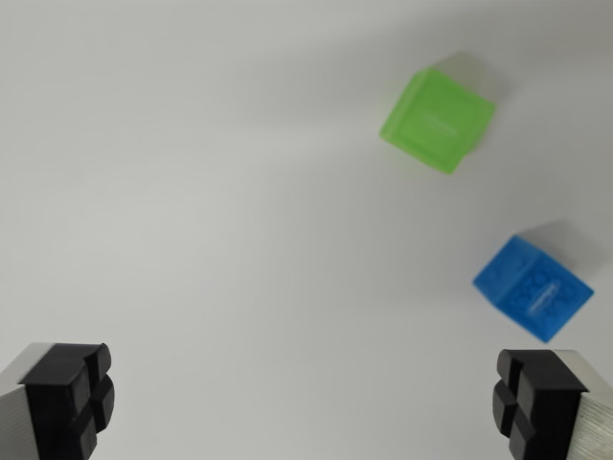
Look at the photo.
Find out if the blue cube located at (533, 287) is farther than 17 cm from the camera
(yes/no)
yes
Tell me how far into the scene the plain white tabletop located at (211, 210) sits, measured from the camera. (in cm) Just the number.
40.9
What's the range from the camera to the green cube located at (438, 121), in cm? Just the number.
34.1
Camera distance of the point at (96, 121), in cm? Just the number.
39.6
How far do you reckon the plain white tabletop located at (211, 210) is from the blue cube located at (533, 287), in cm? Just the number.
26.2
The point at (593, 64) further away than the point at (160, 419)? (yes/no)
no
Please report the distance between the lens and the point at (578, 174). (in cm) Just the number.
39.4
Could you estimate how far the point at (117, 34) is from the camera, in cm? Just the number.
38.2
